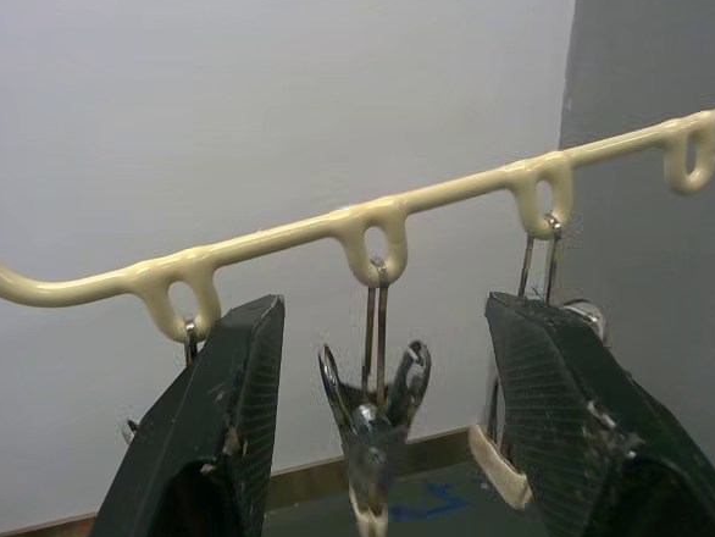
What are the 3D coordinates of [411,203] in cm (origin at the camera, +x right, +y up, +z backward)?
(1.4, 1.7, -12.3)

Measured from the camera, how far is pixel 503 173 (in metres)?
0.128

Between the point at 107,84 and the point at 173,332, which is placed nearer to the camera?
the point at 173,332

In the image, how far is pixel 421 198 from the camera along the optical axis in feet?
0.408

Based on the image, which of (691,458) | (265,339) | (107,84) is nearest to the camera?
(691,458)

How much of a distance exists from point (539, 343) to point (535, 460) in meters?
0.020

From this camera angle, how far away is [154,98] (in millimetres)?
698

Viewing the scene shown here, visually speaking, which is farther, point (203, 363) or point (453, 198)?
point (453, 198)

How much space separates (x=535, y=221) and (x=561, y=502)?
0.084 metres

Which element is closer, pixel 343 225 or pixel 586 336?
pixel 586 336

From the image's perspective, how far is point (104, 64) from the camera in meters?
0.663

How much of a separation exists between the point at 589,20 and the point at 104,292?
88.6 centimetres

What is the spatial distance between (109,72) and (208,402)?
75.2 centimetres

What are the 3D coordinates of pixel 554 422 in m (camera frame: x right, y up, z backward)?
(0.030, -0.023, -0.073)

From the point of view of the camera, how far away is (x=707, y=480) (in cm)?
5.8

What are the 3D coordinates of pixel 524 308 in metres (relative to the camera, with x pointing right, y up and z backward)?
(0.031, -0.007, -0.090)

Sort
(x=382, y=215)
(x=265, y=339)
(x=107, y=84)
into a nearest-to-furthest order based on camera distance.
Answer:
(x=265, y=339) → (x=382, y=215) → (x=107, y=84)

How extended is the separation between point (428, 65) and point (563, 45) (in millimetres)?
244

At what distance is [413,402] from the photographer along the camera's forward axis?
13.3 cm

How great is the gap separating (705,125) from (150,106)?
0.727m

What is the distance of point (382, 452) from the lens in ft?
0.348

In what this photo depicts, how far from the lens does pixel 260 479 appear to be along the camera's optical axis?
0.073 metres

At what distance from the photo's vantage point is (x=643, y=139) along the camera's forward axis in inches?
5.18
